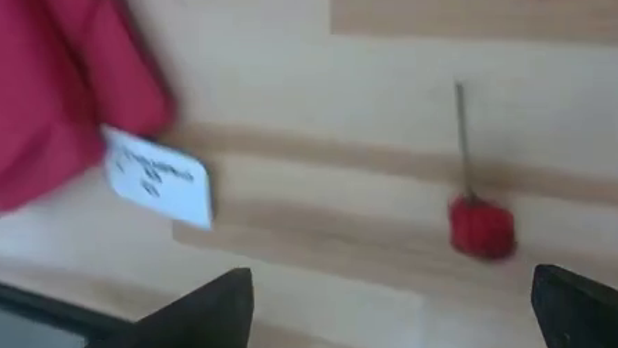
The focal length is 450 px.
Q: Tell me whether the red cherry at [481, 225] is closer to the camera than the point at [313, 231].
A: Yes
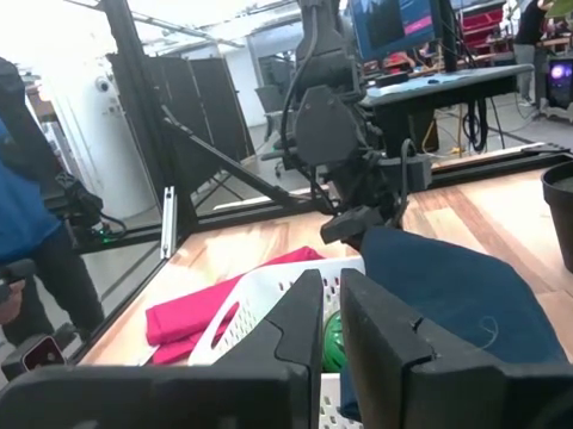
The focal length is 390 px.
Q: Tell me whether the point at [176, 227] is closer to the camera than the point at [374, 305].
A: No
